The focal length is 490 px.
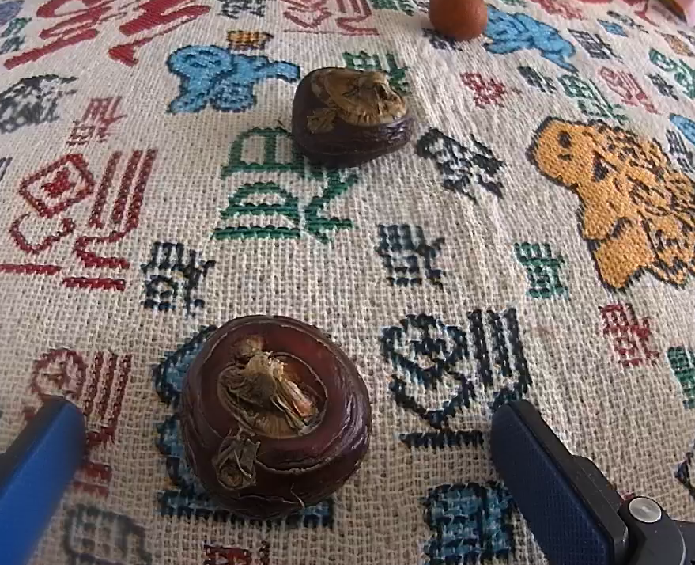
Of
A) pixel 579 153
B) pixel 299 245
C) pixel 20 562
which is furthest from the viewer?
pixel 579 153

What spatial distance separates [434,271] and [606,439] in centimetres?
6.8

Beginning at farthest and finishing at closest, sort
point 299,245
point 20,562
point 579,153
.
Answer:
point 579,153
point 299,245
point 20,562

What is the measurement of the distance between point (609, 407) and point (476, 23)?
0.19 meters

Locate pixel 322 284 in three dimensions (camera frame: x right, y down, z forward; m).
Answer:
(-0.007, 0.001, 0.134)

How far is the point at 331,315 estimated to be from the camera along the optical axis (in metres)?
0.13

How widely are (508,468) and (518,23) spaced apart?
25.3 centimetres

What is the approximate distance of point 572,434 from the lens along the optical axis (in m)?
0.11

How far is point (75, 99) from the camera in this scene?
175mm

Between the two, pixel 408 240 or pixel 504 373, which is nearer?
pixel 504 373

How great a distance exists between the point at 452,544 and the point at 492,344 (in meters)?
0.05

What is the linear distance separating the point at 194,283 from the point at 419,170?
0.08m

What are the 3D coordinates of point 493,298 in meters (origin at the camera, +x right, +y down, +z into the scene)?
(0.042, 0.005, 0.135)

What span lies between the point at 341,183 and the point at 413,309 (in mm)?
51

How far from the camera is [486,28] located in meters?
0.24

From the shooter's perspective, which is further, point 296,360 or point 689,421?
point 689,421

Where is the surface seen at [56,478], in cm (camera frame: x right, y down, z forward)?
(-6.0, 4.2, 8.4)

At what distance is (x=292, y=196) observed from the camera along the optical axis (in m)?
0.15

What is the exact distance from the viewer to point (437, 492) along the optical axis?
0.10 meters

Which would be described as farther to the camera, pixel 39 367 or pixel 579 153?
pixel 579 153

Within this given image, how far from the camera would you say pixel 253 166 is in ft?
0.52

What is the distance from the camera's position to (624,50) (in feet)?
0.83

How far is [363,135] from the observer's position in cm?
14.6
